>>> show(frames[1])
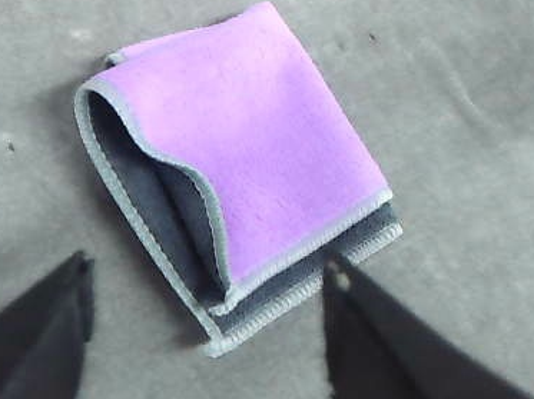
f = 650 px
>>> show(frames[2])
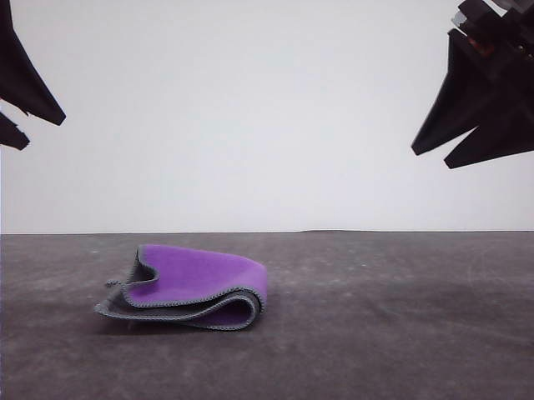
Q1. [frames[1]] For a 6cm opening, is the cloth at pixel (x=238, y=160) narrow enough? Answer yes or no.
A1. no

